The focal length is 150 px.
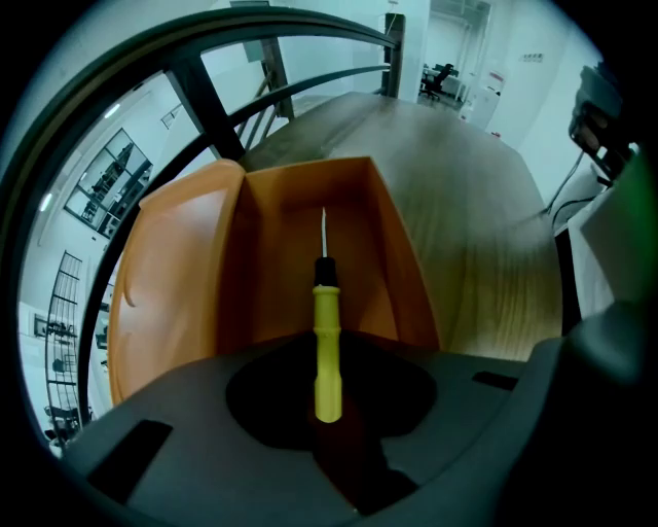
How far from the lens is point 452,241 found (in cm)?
12.8

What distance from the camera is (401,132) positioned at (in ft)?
0.701

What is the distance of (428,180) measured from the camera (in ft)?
0.530

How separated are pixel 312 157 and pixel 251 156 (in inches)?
4.70

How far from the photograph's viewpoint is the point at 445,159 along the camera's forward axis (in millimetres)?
178

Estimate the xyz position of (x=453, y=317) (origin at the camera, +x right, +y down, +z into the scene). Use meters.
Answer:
(0.107, 0.050, 0.106)

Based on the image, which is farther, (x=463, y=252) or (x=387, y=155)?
(x=387, y=155)

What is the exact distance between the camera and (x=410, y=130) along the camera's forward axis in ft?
0.710

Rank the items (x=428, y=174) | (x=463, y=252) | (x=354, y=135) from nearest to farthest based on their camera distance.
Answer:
(x=463, y=252)
(x=428, y=174)
(x=354, y=135)

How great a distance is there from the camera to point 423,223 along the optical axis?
0.139m

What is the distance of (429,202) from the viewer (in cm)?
14.8

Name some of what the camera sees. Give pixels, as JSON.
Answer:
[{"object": "orange box", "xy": [268, 257]}, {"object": "dark metal railing", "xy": [257, 40]}, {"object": "screwdriver", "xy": [325, 339]}]

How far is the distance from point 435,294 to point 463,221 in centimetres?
9.3

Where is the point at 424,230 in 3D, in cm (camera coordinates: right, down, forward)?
(9.4, -2.8, 13.6)

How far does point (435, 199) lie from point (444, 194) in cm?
1.9

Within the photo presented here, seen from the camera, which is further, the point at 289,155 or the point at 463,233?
the point at 289,155

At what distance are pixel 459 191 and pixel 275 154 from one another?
0.900ft

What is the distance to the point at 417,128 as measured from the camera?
22.0cm
